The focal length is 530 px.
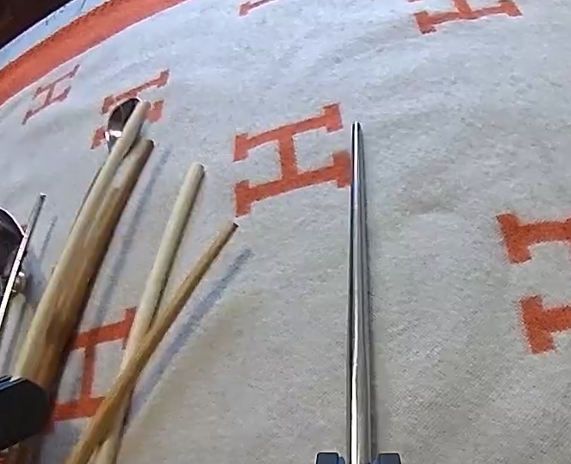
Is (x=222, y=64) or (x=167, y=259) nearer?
(x=167, y=259)

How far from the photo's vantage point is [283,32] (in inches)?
10.09

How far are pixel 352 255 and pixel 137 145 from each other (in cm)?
13.8

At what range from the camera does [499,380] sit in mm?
123

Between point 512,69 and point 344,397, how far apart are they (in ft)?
0.45

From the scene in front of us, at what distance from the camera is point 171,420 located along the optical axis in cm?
15.8

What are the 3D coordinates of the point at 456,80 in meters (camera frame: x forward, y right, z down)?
(0.191, 0.063, -0.060)

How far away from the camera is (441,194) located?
0.16 metres

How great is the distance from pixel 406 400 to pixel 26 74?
42.0 centimetres

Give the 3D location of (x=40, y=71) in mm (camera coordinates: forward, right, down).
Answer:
(389, -201, -139)

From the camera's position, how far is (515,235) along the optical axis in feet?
0.47

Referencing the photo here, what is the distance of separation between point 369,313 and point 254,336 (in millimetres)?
37

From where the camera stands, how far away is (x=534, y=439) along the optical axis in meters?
0.11

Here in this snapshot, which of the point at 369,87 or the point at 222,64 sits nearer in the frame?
the point at 369,87

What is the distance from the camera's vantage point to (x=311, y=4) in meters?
0.26

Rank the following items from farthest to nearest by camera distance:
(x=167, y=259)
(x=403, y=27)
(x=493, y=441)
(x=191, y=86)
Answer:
(x=191, y=86)
(x=403, y=27)
(x=167, y=259)
(x=493, y=441)

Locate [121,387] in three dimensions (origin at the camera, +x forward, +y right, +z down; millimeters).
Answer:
(165, -56, 49)

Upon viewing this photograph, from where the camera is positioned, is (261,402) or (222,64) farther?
(222,64)

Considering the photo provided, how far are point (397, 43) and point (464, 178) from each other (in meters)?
0.09

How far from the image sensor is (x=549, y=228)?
141 millimetres

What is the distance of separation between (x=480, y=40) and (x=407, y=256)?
0.354ft

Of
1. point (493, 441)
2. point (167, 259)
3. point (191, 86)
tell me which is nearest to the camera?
point (493, 441)

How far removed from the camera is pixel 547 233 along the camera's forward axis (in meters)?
0.14
